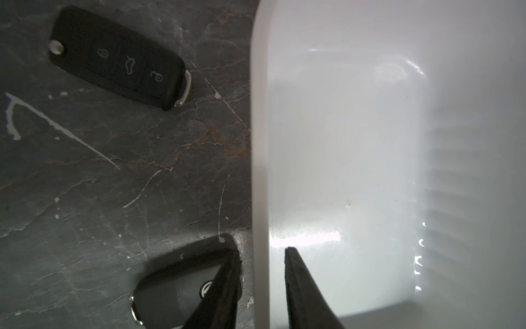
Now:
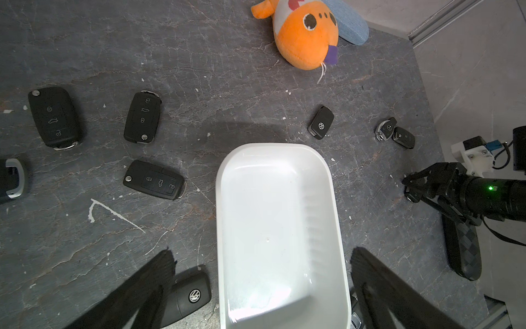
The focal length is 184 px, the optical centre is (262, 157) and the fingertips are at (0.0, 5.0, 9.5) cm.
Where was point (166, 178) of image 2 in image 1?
[142, 55]
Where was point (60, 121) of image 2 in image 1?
out of view
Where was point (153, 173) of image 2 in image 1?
[111, 40]
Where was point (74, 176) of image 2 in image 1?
out of view
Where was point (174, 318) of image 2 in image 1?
[170, 321]
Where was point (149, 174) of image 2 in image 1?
[101, 41]
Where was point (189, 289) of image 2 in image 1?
[200, 279]
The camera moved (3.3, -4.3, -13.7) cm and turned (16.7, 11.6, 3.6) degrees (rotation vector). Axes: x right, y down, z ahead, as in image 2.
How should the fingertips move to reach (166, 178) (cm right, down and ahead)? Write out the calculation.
Same point in image 1: (142, 55)
Lens distortion: small
Without the rotation = (142, 55) rotated by (-16.7, -11.6, -3.6) degrees = (93, 115)
Shift in x = 93 - 166 = -73 px
Pixels from centre = 93 - 262 = -169 px
Depth = (focal length * move right - pixels from centre * move ahead) / shift = (184 * 3.3 - (-169) * (-13.7)) / (-73) = (607.2 - 2315.3) / (-73) = -1708.1 / (-73) = 23.4 cm
Right of the camera ~ -12.1 cm
Down from the camera ~ 2.5 cm
Offset = (right, down, depth) - fingertips = (-12.1, 2.5, 23.4) - (0.0, 5.0, 9.5) = (-12.1, -2.5, 13.9) cm
If I closed now, would that point be between the fingertips? no
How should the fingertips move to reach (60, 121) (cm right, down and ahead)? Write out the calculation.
Same point in image 1: out of view, so can't triangulate
Estimated depth ~ 20.6 cm
Right of the camera ~ -22.7 cm
Down from the camera ~ -3.7 cm
Offset = (right, down, depth) - fingertips = (-22.7, -3.7, 20.6) - (0.0, 5.0, 9.5) = (-22.7, -8.7, 11.1) cm
If I closed now, would that point be between the fingertips? no
